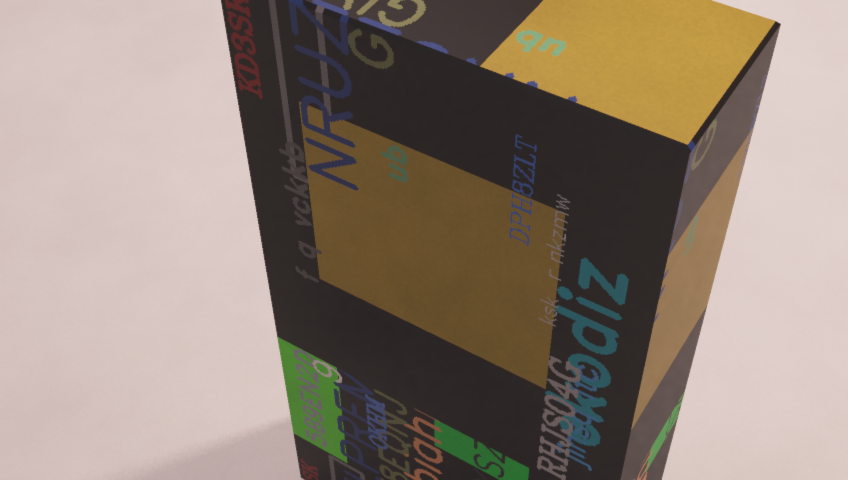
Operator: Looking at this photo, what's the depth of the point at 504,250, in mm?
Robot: Roughly 207 mm.
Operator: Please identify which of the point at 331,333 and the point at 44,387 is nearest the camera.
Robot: Looks like the point at 331,333.
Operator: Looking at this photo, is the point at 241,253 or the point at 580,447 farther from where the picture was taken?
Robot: The point at 241,253, I'd say.
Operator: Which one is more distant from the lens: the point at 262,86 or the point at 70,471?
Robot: The point at 70,471 lies farther out.
